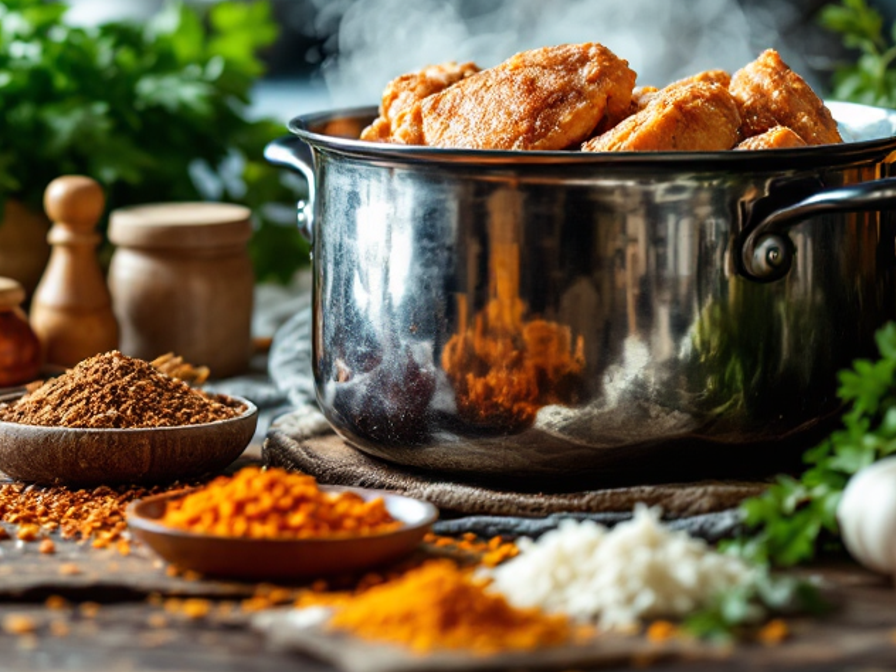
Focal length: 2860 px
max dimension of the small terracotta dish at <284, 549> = 10 cm
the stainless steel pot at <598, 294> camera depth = 102 cm
